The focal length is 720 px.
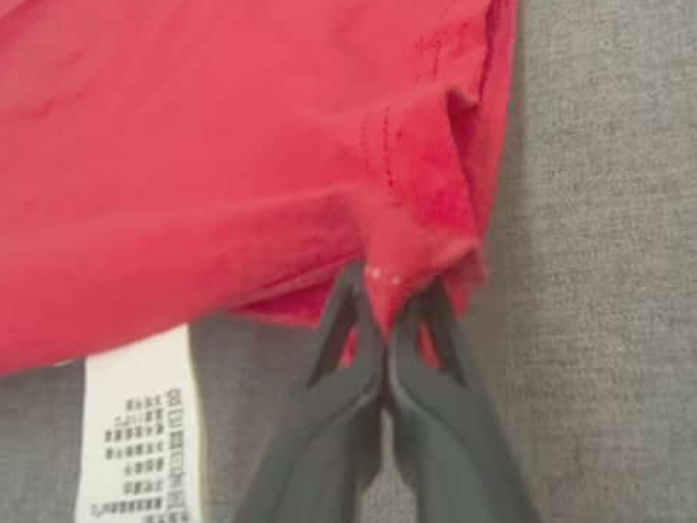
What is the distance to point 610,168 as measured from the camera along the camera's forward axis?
15.3cm

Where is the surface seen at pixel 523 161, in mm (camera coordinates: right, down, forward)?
(42, -24, 165)

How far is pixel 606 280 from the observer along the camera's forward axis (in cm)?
13.9

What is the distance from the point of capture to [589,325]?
135 mm

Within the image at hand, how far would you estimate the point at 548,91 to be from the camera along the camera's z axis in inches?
6.87

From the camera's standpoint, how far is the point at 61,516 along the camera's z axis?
17.1 cm

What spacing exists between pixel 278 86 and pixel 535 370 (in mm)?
120

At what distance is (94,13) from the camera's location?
307mm

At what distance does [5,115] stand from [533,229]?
0.694 feet

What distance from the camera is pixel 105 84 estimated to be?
26.1 centimetres

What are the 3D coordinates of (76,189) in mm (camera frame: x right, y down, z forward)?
(-80, -22, 218)

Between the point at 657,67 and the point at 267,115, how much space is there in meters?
0.105

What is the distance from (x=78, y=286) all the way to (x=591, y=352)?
0.114 metres

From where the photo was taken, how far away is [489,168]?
0.163 meters

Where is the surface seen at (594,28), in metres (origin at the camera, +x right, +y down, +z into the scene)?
(0.065, -0.062, 0.181)

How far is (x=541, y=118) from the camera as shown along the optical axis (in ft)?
0.559

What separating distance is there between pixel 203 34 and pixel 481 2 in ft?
0.351
